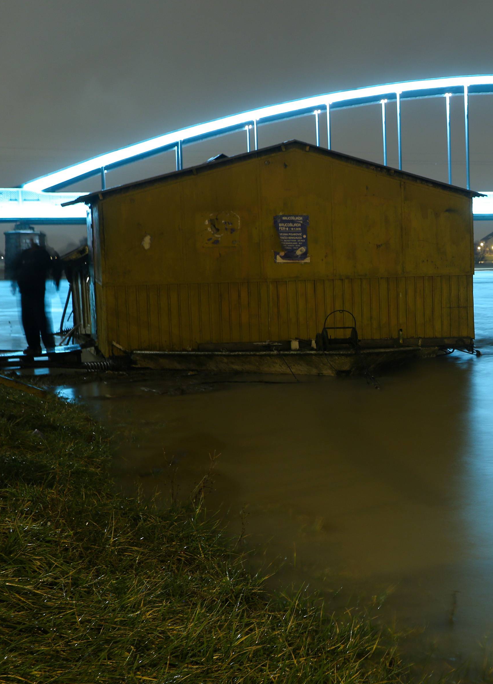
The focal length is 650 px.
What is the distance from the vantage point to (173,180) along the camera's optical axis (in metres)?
10.4

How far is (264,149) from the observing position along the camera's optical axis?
10.4 metres

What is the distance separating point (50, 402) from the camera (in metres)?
7.09

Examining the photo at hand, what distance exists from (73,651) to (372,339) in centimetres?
878

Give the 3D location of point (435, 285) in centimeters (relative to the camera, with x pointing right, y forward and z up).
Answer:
(315, 1088, 94)

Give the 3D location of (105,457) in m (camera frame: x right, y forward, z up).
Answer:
(-1.15, 5.32, -0.94)

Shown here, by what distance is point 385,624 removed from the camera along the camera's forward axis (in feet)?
9.76

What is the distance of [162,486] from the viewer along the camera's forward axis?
16.2ft

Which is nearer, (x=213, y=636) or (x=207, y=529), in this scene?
(x=213, y=636)

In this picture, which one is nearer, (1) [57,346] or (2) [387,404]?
(2) [387,404]

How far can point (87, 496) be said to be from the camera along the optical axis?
421 cm

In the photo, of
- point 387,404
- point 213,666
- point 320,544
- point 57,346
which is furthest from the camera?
point 57,346

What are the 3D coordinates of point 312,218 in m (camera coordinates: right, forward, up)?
(1.06, 10.52, 1.99)

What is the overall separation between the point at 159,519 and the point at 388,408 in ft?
14.2

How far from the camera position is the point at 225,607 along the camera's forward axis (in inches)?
113

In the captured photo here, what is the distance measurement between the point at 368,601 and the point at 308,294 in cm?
766

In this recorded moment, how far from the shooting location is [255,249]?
10513 millimetres

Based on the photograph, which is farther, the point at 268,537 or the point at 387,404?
the point at 387,404

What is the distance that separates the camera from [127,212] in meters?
10.4

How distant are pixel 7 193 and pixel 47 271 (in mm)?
46188

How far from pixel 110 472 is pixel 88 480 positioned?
598mm

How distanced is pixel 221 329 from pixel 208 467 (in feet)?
17.1

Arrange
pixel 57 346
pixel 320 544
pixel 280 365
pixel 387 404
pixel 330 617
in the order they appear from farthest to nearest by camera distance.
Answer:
pixel 57 346
pixel 280 365
pixel 387 404
pixel 320 544
pixel 330 617
